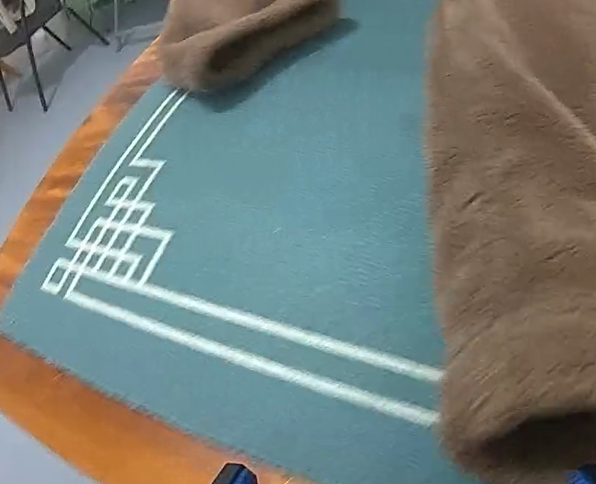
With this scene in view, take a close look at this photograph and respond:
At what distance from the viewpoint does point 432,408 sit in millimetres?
135

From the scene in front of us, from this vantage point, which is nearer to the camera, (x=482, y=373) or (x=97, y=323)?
(x=482, y=373)

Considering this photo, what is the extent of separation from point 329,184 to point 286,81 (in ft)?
0.291

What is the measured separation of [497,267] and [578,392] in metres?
0.044

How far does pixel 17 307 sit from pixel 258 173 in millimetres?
152

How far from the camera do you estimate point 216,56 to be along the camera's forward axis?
0.250 m

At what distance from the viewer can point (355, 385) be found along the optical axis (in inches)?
5.79

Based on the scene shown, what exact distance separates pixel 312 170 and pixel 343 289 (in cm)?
6.3

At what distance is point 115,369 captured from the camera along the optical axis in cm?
18.1

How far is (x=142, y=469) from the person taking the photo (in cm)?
15.6

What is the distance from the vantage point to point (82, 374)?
186 mm

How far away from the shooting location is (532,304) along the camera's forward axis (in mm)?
107

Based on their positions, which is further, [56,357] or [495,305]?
[56,357]

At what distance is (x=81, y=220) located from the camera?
244 millimetres

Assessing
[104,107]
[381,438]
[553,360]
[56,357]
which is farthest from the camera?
[104,107]

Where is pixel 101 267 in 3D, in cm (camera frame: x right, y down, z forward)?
(-9.7, 0.8, 21.7)

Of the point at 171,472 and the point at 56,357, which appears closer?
the point at 171,472

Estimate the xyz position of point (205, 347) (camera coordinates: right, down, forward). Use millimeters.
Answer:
(-36, 38, 173)

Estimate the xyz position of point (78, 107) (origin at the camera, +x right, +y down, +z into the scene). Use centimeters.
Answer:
(-105.3, -66.7, 198.2)

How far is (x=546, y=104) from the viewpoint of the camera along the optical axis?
0.160 meters

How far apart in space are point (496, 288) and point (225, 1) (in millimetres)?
269

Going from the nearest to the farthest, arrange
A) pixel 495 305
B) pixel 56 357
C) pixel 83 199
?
pixel 495 305 → pixel 56 357 → pixel 83 199

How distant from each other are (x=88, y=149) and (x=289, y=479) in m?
0.249
